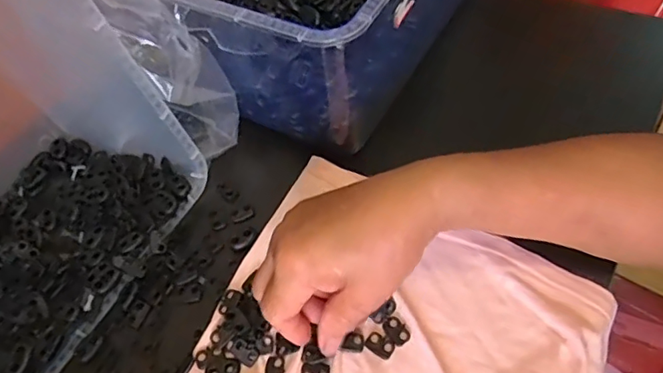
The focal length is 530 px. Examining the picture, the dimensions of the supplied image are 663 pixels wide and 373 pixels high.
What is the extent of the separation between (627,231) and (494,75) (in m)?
0.325

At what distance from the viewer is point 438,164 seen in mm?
300

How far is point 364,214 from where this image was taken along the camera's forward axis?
10.96 inches

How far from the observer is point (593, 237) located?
1.041ft

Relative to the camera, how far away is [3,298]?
379 mm

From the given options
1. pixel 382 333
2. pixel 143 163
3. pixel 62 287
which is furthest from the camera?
pixel 143 163

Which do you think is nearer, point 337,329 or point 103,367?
point 337,329

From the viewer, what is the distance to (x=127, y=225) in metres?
0.395

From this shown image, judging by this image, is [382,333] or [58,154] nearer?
[382,333]

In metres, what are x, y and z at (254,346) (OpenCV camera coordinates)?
(-0.049, 0.102, 0.338)

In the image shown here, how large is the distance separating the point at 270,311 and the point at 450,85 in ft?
1.379

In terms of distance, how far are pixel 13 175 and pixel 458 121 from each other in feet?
1.572

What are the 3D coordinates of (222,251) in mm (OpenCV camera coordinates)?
(-80, 47, 386)

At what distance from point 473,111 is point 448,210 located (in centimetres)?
38.6

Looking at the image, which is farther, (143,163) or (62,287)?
(143,163)

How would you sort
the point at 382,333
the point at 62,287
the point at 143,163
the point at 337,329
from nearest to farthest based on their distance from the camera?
the point at 337,329 < the point at 382,333 < the point at 62,287 < the point at 143,163

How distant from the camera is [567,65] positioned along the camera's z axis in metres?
0.553

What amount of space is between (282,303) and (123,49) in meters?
0.191

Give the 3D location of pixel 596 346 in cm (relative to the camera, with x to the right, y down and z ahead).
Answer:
(15.9, 9.6, 31.7)

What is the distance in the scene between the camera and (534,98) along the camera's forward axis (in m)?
0.598

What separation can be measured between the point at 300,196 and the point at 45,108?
0.234 meters

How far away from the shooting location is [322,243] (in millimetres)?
272

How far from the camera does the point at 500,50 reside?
569mm
